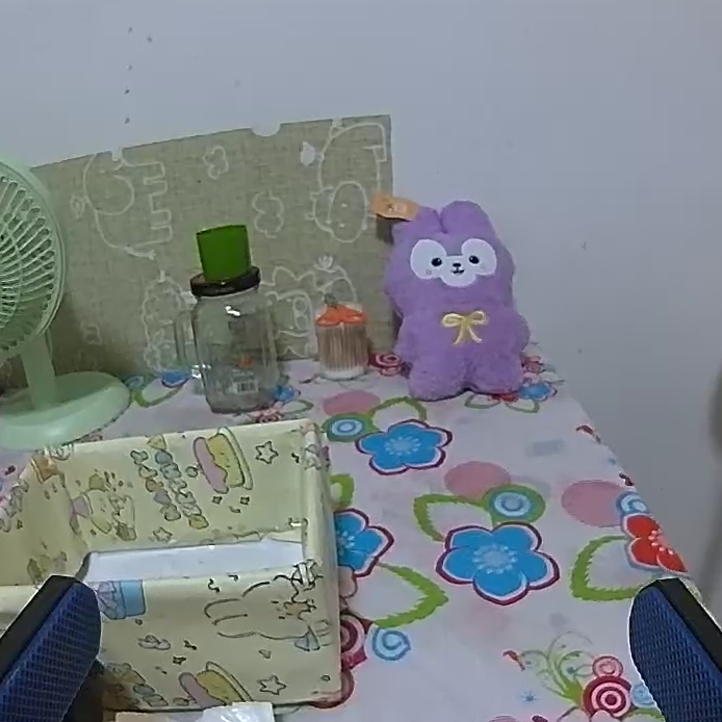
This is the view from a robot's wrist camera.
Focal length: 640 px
The camera is separated from the fabric box at (198, 535) by 426 millimeters.
The estimated width of the purple plush bunny is 120 millimeters.
Looking through the camera, the purple plush bunny is about 623 millimeters away.
